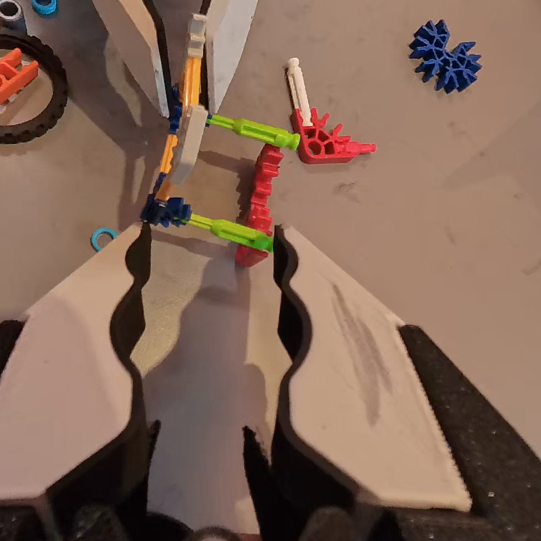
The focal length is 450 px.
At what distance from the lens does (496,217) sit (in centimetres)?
23.2

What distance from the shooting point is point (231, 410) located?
6.45 inches

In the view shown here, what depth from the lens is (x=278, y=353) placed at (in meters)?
0.176

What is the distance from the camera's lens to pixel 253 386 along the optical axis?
0.554 feet

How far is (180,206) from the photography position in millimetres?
139

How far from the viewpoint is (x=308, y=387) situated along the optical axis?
8.0cm
